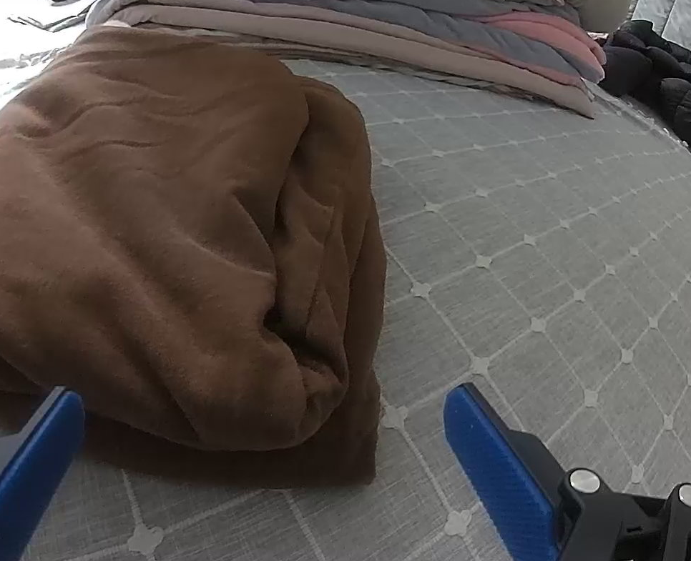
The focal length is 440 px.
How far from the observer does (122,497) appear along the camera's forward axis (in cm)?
18.3

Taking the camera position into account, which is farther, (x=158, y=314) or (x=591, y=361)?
(x=591, y=361)

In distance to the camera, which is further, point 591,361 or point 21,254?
point 591,361

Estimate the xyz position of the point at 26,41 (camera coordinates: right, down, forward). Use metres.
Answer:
(-0.612, -0.489, 0.616)

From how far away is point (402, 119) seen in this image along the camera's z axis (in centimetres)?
52.9

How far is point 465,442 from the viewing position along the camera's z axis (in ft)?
0.353

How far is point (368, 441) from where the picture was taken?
21.6 cm

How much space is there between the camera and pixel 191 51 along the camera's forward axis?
322 millimetres

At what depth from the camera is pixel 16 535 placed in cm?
5.7

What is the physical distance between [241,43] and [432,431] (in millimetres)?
599

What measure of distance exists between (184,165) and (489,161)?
0.383 metres

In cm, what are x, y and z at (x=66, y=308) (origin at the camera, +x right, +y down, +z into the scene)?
(-11.1, 1.2, 15.2)

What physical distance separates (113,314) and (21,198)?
104mm

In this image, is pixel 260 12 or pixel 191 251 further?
pixel 260 12

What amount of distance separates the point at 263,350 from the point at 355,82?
53.2cm

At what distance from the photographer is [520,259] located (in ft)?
1.240

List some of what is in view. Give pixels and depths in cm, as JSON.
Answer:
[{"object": "grey quilted bed", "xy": [546, 291], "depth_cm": 35.7}, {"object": "large brown fleece garment", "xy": [153, 246], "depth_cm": 18.4}]

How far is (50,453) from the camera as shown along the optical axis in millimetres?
77
